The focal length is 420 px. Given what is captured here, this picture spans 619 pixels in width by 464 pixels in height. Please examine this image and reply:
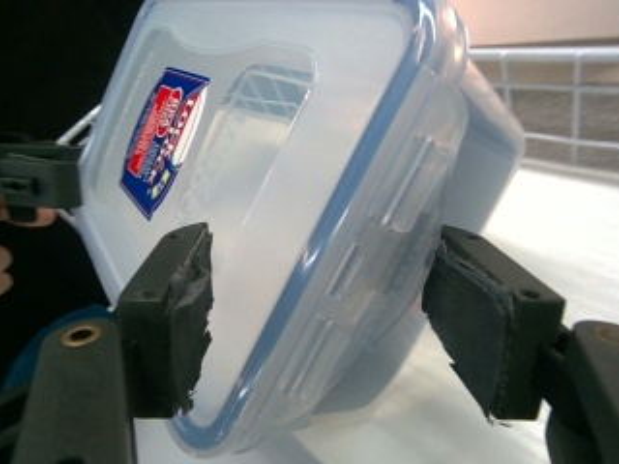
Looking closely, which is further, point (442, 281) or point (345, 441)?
point (345, 441)

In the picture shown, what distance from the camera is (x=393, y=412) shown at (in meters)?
0.325

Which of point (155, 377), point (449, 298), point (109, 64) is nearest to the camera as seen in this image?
point (155, 377)

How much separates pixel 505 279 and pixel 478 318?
10mm

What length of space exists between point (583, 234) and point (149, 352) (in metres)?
0.388

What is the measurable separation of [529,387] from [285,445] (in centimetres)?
30.3

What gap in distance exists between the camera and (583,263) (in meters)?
0.347

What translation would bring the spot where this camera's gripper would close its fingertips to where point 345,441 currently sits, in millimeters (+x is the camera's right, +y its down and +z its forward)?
(25, 155, 212)

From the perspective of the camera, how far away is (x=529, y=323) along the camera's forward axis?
0.077 m

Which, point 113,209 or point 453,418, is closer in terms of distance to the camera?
point 113,209

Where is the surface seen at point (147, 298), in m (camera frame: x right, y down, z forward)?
(-0.028, 0.011, 0.070)

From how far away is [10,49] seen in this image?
914 mm

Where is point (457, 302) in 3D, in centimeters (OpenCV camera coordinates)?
(3.2, 1.6, 9.5)

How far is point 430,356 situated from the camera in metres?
0.342

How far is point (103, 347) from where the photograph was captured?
0.065m

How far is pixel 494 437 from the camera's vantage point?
290 mm

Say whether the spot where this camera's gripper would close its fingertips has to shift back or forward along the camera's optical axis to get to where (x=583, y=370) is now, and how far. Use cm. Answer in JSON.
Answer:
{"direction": "back", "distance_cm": 4.4}

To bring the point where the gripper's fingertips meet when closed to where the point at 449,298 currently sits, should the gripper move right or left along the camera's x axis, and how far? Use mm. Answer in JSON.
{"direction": "right", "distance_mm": 30}

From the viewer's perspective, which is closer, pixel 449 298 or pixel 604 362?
pixel 604 362

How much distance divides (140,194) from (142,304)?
0.487ft

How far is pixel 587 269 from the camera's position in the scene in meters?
0.343

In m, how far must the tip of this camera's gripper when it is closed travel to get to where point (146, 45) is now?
0.189

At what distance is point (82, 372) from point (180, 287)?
0.025 meters

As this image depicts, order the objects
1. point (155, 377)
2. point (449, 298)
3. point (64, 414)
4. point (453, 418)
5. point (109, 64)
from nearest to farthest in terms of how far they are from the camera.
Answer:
point (64, 414)
point (155, 377)
point (449, 298)
point (453, 418)
point (109, 64)

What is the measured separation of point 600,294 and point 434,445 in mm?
169

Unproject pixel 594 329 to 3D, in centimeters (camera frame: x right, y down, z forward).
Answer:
(4.8, 1.7, 7.4)

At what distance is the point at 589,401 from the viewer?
0.212ft
